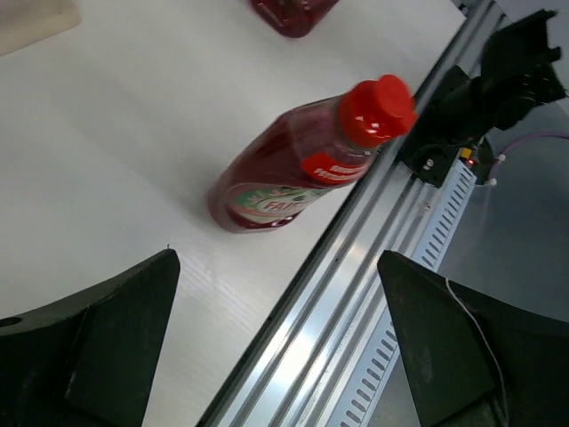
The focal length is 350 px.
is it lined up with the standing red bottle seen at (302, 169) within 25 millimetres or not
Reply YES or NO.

YES.

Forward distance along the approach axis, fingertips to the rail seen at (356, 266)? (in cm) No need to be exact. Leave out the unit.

11

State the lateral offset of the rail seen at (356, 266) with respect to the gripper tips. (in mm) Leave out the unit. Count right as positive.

+75

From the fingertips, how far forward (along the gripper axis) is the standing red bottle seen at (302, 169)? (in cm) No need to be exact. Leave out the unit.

6

